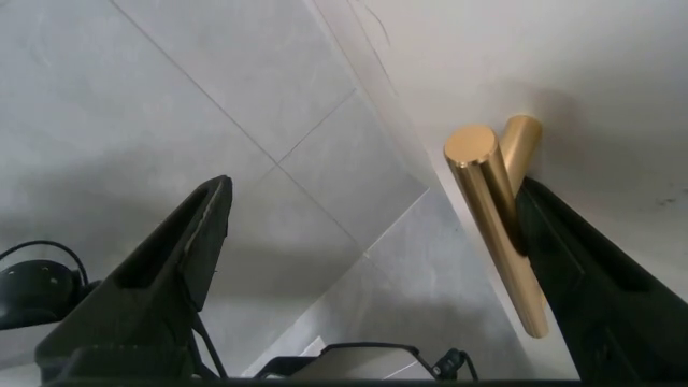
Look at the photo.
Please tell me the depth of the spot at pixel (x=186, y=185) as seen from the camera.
75.6 centimetres
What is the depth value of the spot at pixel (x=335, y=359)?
61.4 centimetres
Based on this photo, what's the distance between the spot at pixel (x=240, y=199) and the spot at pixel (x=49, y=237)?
37.0 centimetres
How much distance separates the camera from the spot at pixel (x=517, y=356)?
68.9 centimetres
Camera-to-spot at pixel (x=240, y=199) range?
82.8 centimetres
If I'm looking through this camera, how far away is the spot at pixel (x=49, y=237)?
68.5 centimetres
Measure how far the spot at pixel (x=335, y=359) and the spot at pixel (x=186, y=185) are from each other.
46.9 centimetres
